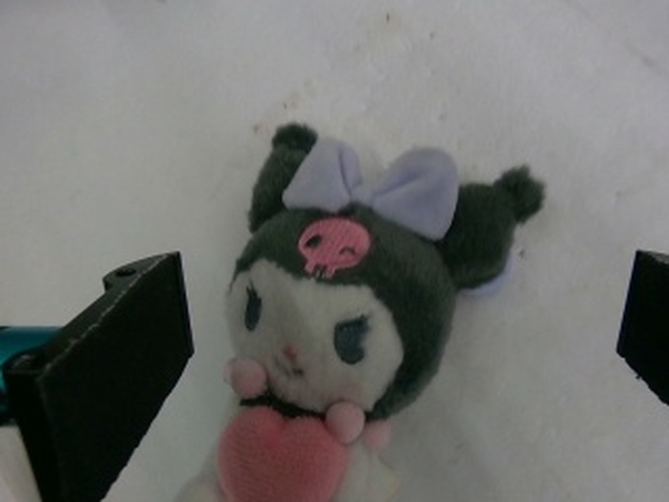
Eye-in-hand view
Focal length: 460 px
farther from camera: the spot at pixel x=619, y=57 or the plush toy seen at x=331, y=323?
The spot at pixel x=619, y=57

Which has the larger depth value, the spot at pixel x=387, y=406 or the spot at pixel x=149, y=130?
The spot at pixel x=149, y=130

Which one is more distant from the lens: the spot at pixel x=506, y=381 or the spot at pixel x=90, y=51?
The spot at pixel x=90, y=51

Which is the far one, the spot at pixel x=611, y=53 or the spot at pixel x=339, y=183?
The spot at pixel x=611, y=53

